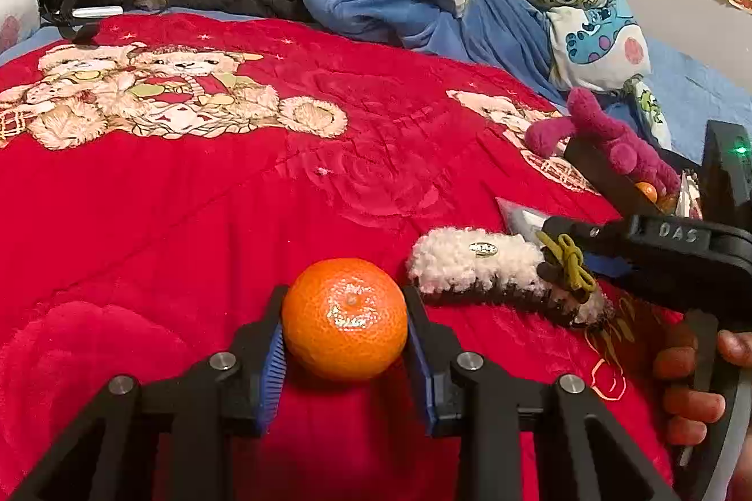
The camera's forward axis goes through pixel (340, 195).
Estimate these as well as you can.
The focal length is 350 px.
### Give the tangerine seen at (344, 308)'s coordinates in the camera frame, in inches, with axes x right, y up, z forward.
(0.0, -1.1, 3.7)

